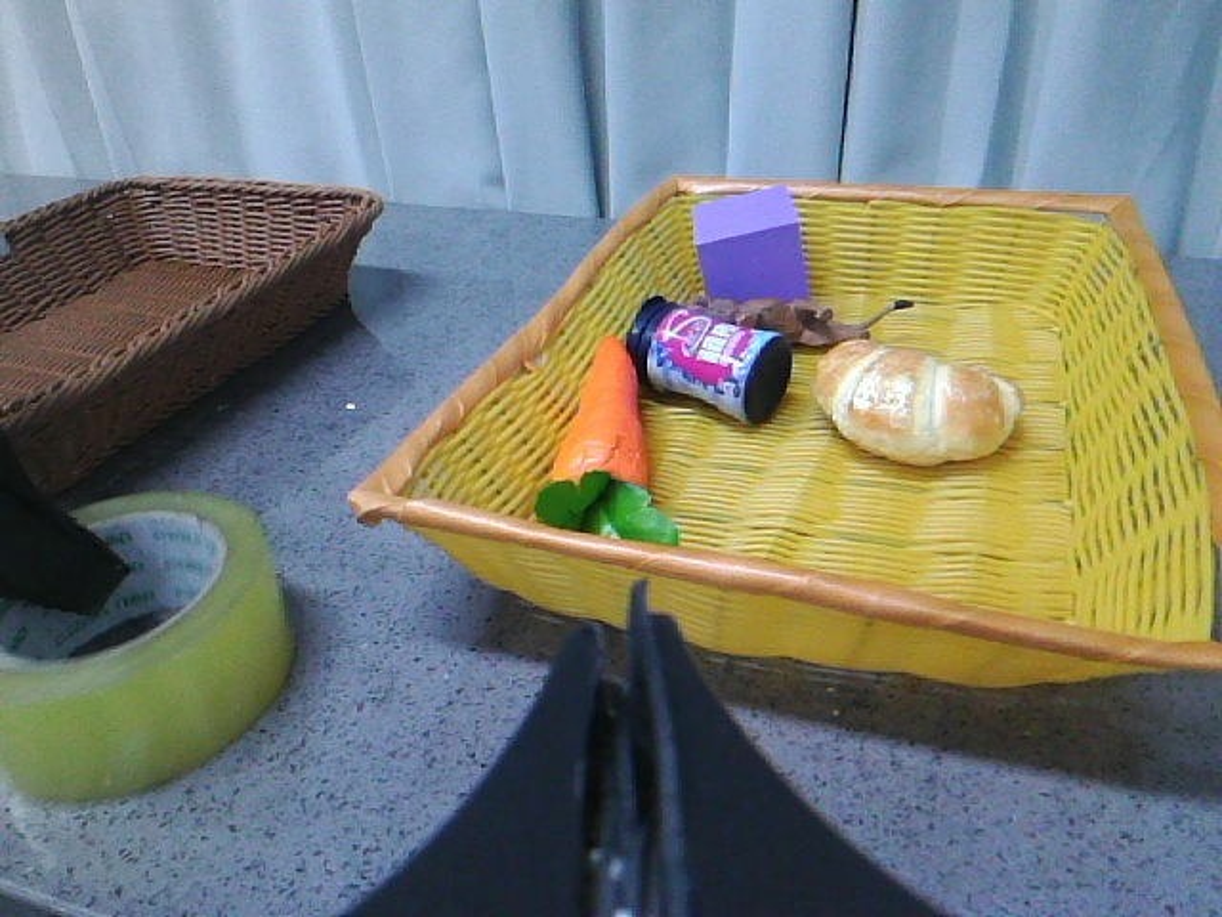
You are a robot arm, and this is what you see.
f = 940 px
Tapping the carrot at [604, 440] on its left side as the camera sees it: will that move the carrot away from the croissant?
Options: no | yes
no
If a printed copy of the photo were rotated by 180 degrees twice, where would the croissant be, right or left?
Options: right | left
right
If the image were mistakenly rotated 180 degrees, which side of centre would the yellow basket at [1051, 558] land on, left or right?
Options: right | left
left
